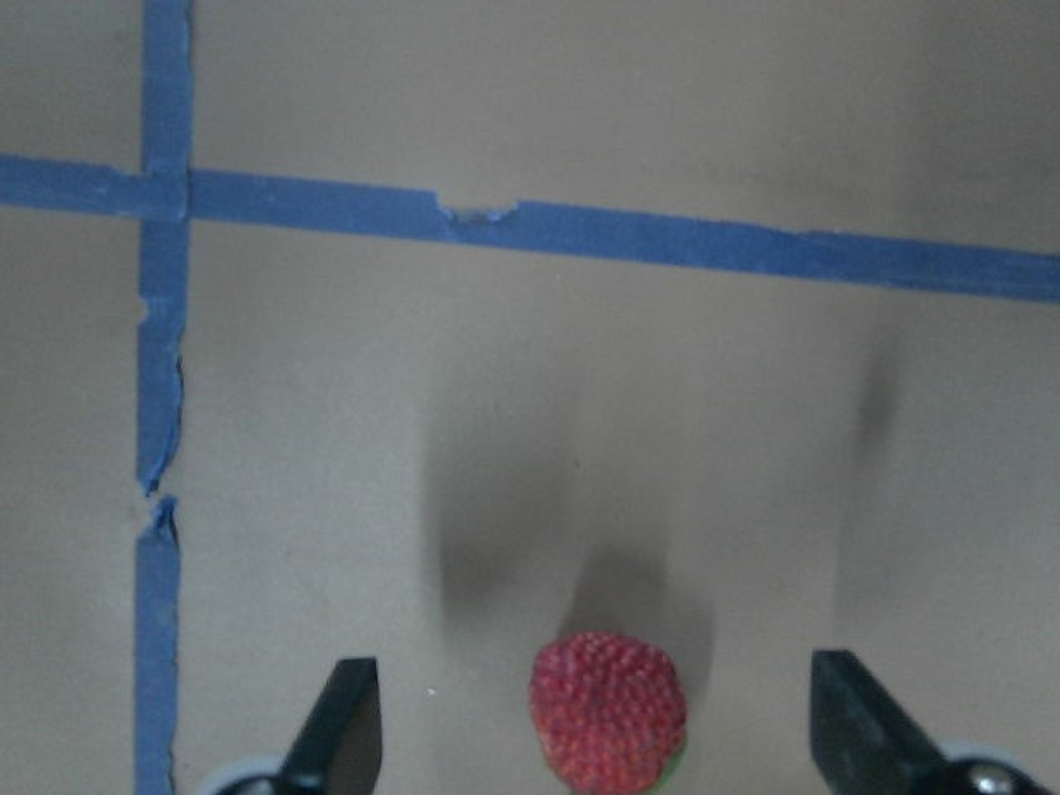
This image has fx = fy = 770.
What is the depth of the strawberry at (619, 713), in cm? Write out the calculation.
Physical size ≈ 3.1 cm
Edge pixels: (530, 713), (684, 713)
Size in the image = 684 − 530 = 154 px
Depth = focal length × physical size / size in the image = 770 × 3.1 / 154 = 15.5 cm
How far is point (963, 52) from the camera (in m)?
0.15
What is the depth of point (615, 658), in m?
0.15
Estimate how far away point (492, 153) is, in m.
0.15
